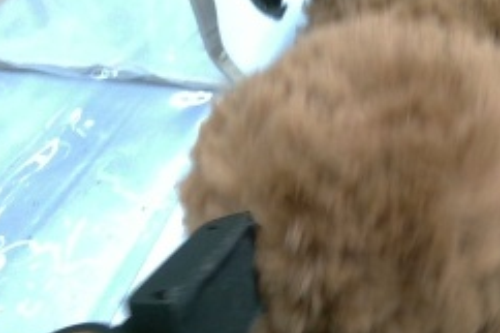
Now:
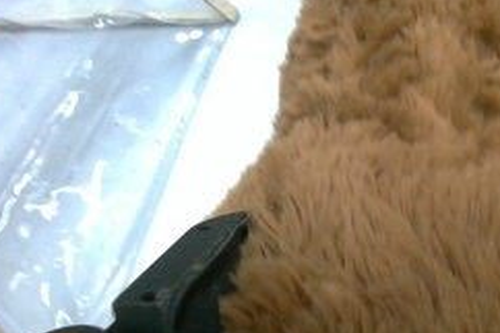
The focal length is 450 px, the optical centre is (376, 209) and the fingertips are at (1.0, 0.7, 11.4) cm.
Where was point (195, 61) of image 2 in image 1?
[196, 126]
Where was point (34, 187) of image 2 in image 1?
out of view
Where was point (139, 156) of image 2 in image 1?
[119, 221]
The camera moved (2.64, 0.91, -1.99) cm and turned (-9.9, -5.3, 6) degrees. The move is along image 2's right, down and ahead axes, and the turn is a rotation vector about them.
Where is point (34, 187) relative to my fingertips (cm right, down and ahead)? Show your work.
In image 1: out of view, so can't triangulate
Depth ≈ 25.9 cm
Right of the camera ≈ -19.9 cm
Down from the camera ≈ -1.3 cm
From the fingertips = (right, down, depth) − fingertips = (-19.9, -1.3, 25.9) − (1.0, 0.7, 11.4) = (-20.9, -2.0, 14.5) cm
Between the fingers? no
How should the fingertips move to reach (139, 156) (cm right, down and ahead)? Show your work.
In image 1: (119, 221)
Lens distortion: small
With the camera's turn undone = (119, 221) rotated by (9.9, 5.3, -6) degrees = (169, 168)
Shift in x = 169 − 139 = 30 px
Pixels from centre = 169 − 376 = -207 px
Depth = (focal length × move right − pixels from centre × move ahead) ÷ shift = (450 × 2.64 − (-207) × (-1.99)) ÷ 30 = (1188 − 411.93) ÷ 30 = 776.07 ÷ 30 = 25.9 cm
Right of the camera = (x − centre x) × depth ÷ focal length = (139 − 376) × 25.9 ÷ 450 = -13.6 cm
Down from the camera = (y − centre y) × depth ÷ focal length = (156 − 209) × 25.9 ÷ 450 = -3.1 cm
From the fingertips = (right, down, depth) − fingertips = (-13.6, -3.1, 25.9) − (1.0, 0.7, 11.4) = (-14.6, -3.8, 14.5) cm
Between the fingers? no
